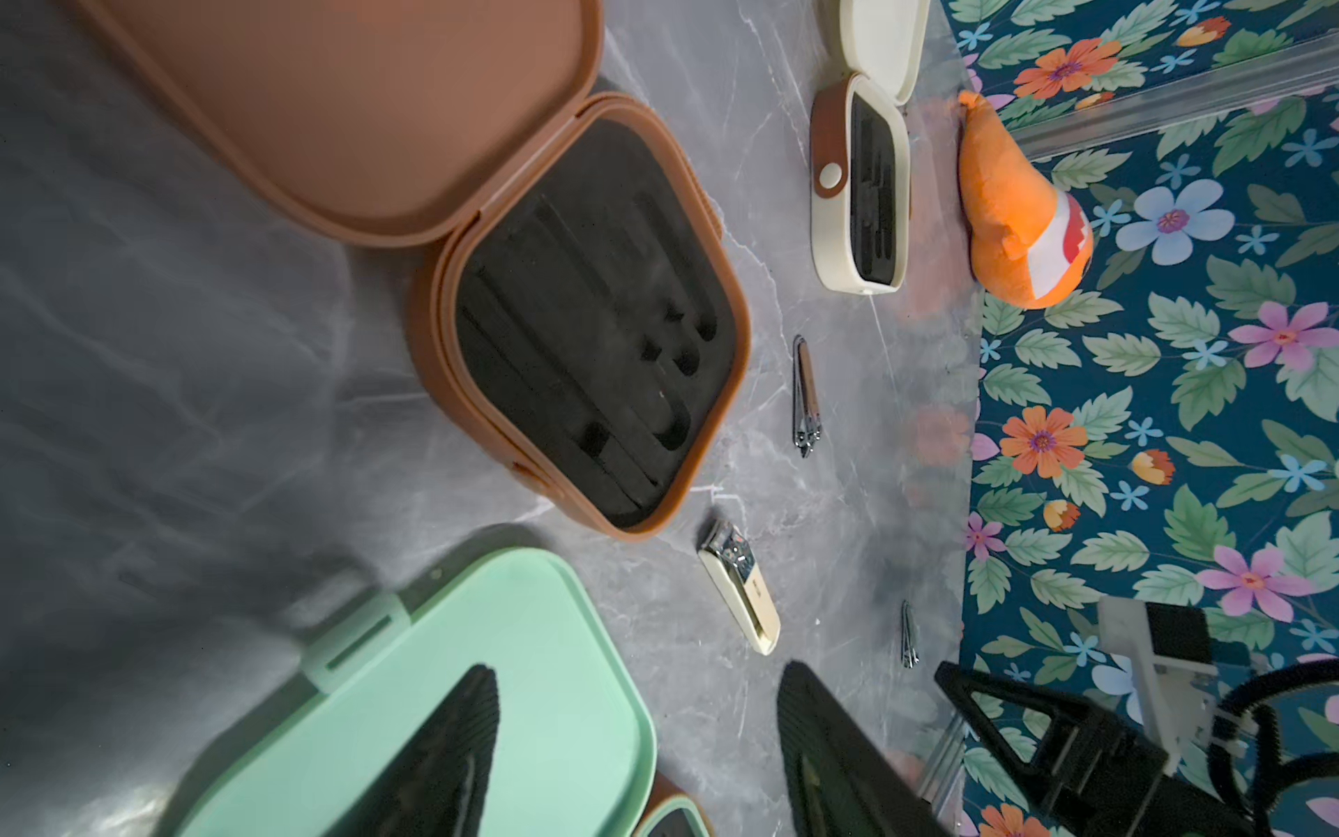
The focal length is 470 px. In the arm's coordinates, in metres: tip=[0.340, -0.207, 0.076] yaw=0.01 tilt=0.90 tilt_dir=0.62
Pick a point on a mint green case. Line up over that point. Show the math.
Mint green case: at (513, 617)
Where the gripper would land: (503, 607)
Gap right in the image ≈ 0.003 m
Gap up in the image ≈ -0.004 m
Image right, in the arm's axes = (cos(yaw), sin(yaw)) = (cos(0.01), sin(0.01)) = (1.000, 0.010)
Image up, in the arm's axes = (-sin(yaw), cos(yaw)) = (-0.010, 1.000)
Move = gap right × image right + gap up × image up = 0.003 × (1.000, 0.010) + (-0.004) × (-0.010, 1.000) = (0.003, -0.004) m
New position = tip + move = (0.340, -0.207) + (0.003, -0.004) = (0.343, -0.211) m
Length of the move = √(0.003² + (-0.004)²) = 0.005 m
Lined up to begin with (within 0.02 m)? 0.005 < 0.02, so yes
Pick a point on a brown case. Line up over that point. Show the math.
Brown case: at (411, 120)
Where the gripper would land: (503, 607)
Gap right in the image ≈ -0.032 m
Gap up in the image ≈ 0.110 m
Image right, in the arm's axes = (cos(yaw), sin(yaw)) = (cos(0.01), sin(0.01)) = (1.000, 0.010)
Image up, in the arm's axes = (-sin(yaw), cos(yaw)) = (-0.010, 1.000)
Move = gap right × image right + gap up × image up = -0.032 × (1.000, 0.010) + 0.110 × (-0.010, 1.000) = (-0.033, 0.110) m
New position = tip + move = (0.340, -0.207) + (-0.033, 0.110) = (0.307, -0.097) m
Length of the move = √((-0.033)² + 0.110²) = 0.115 m
Lined up to begin with (within 0.02 m)? 0.115 ≥ 0.02, so no
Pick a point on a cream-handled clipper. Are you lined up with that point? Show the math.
Cream-handled clipper: at (727, 553)
Where the gripper would land: (503, 607)
Gap right in the image ≈ 0.100 m
Gap up in the image ≈ -0.003 m
Image right, in the arm's axes = (cos(yaw), sin(yaw)) = (cos(0.01), sin(0.01)) = (1.000, 0.010)
Image up, in the arm's axes = (-sin(yaw), cos(yaw)) = (-0.010, 1.000)
Move = gap right × image right + gap up × image up = 0.100 × (1.000, 0.010) + (-0.003) × (-0.010, 1.000) = (0.100, -0.002) m
New position = tip + move = (0.340, -0.207) + (0.100, -0.002) = (0.440, -0.209) m
Length of the move = √(0.100² + (-0.002)²) = 0.100 m
Lined up (within 0.02 m)? 0.100 ≥ 0.02, so no
